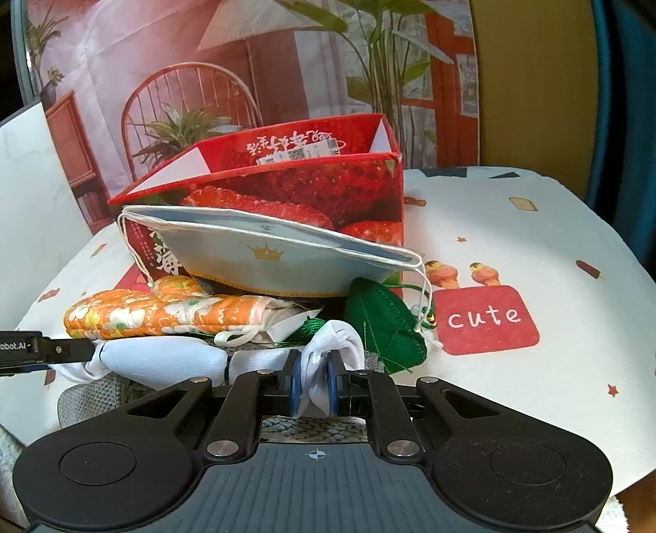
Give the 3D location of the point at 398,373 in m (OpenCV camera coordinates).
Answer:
(0.062, 0.064, 0.219)

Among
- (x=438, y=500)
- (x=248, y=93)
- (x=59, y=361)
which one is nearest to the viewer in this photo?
(x=438, y=500)

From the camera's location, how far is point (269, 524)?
38 mm

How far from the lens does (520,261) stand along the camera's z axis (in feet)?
0.96

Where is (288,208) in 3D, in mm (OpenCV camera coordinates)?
(-24, -70, 261)

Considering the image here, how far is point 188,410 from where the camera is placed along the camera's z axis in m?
0.07

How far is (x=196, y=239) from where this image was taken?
0.19m

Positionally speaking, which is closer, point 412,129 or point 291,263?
point 291,263

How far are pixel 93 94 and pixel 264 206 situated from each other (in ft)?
2.82

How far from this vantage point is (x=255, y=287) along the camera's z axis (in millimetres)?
225

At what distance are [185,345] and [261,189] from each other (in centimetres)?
15.6

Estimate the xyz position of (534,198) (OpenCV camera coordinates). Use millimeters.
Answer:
(372, -151, 406)

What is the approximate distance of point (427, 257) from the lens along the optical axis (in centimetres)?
32.6

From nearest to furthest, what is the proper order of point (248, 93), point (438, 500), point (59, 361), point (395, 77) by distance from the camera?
point (438, 500) → point (59, 361) → point (395, 77) → point (248, 93)

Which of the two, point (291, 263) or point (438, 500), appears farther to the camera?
point (291, 263)

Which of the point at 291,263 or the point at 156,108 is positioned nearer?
the point at 291,263

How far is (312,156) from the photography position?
1.472ft

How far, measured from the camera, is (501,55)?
0.44 m

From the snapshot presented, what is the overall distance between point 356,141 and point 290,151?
105mm

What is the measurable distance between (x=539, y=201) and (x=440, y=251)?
0.843 ft

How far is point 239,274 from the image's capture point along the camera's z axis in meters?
0.22

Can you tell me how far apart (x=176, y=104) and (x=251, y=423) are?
0.83m

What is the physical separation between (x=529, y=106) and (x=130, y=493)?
0.83m
